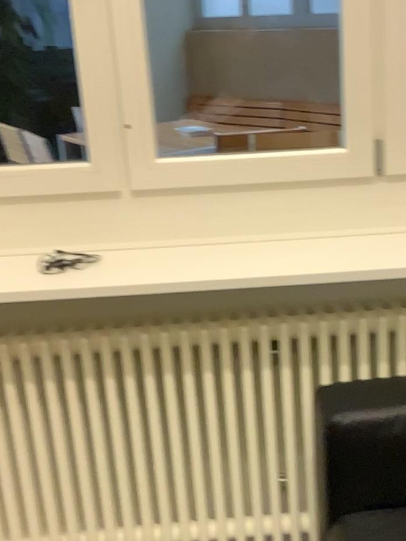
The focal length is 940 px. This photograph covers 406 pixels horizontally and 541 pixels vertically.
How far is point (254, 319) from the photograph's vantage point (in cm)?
219

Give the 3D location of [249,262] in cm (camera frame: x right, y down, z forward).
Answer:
(10, -2, 211)

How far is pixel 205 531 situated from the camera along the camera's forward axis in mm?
2310

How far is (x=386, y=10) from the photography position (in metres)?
2.16

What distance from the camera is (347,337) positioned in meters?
2.19

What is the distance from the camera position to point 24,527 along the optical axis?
2330 mm

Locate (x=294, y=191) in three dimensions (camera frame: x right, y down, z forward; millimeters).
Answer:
(222, -193, 2306)

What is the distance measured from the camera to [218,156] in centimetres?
232

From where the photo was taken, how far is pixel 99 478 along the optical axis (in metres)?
2.30

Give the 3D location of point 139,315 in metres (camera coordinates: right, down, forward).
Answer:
(-0.14, 0.10, 2.17)

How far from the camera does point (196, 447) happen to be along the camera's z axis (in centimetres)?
229

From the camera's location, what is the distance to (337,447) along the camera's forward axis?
1.92 meters

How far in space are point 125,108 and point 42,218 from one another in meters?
0.35
